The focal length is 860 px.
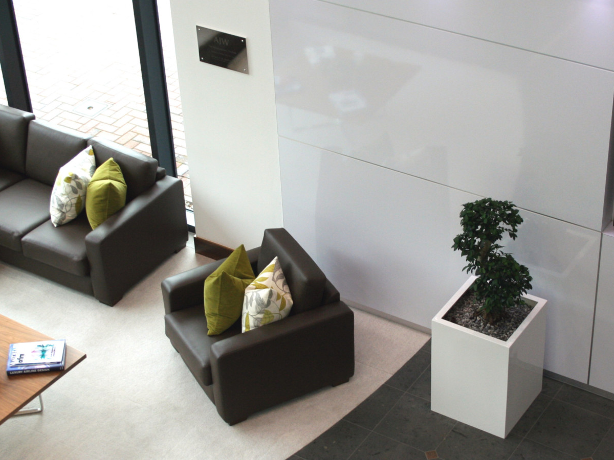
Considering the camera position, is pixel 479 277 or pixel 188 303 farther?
pixel 188 303

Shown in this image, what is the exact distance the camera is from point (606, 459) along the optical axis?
469 centimetres

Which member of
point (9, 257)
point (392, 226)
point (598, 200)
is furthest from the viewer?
point (9, 257)

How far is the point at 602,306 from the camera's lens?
15.7 feet

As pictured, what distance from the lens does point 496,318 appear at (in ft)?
15.7

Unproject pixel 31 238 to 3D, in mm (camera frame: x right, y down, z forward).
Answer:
(-1980, 64, 6234)

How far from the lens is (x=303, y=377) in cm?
515

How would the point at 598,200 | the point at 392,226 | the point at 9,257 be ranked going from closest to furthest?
the point at 598,200 < the point at 392,226 < the point at 9,257

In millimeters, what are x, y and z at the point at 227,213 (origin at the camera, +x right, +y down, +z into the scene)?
(-595, -125, 6445)

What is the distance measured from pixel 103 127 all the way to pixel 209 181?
1.30 meters

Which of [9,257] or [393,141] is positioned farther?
[9,257]

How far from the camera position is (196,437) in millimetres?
5079

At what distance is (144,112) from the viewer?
6879 millimetres

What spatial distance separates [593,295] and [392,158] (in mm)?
1418

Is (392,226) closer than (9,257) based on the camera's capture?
Yes

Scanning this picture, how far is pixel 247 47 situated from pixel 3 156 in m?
2.61

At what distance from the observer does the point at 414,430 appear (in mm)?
4990

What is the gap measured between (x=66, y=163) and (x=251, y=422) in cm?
269

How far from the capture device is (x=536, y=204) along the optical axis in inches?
186

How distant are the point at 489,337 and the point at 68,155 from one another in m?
3.66

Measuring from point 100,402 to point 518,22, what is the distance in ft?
11.0

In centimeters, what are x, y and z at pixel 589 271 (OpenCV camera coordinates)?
(158, 23, 473)

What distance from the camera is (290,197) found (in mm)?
5906
